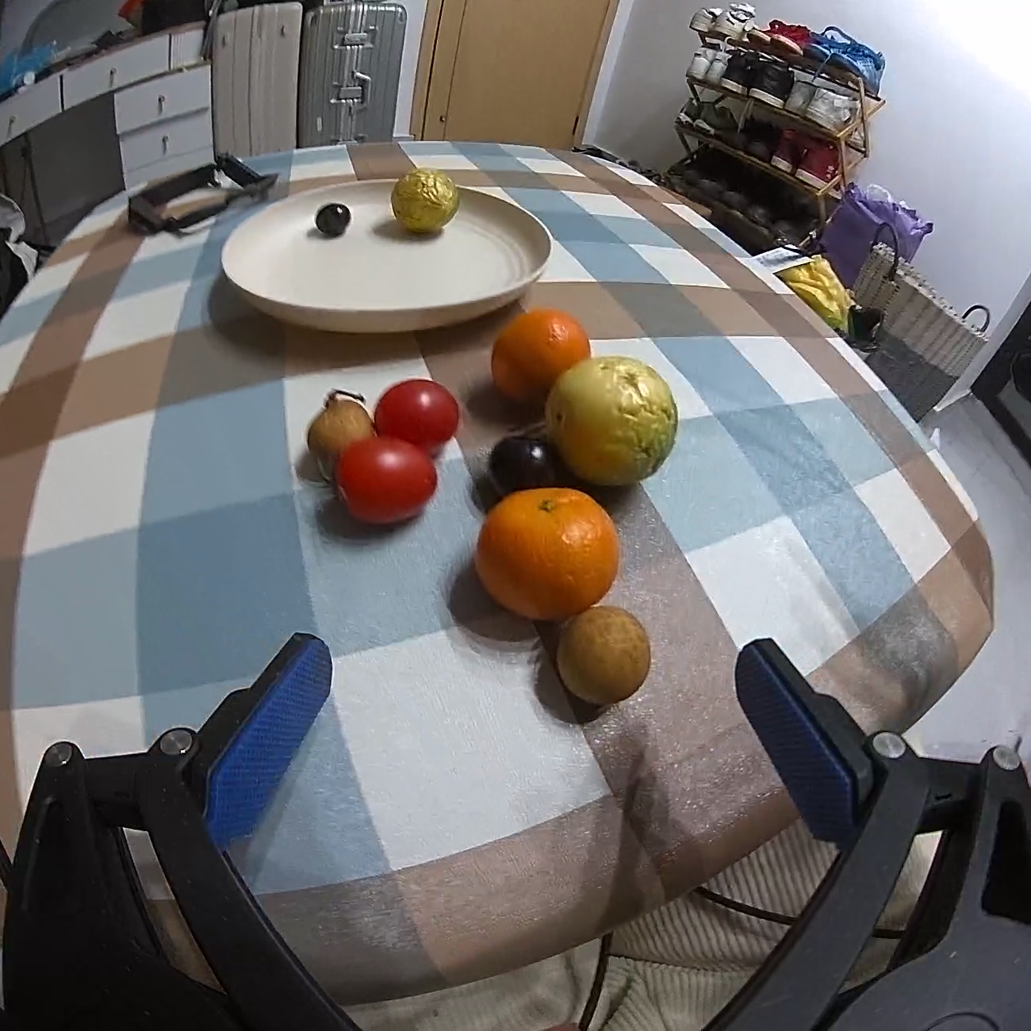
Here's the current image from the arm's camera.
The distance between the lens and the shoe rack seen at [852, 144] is 98.8 cm.
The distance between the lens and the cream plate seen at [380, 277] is 25.3 cm.
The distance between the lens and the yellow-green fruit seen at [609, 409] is 15.6 cm.
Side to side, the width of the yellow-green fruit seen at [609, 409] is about 4.6 cm.
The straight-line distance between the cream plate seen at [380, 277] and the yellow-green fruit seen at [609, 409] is 17.8 cm.
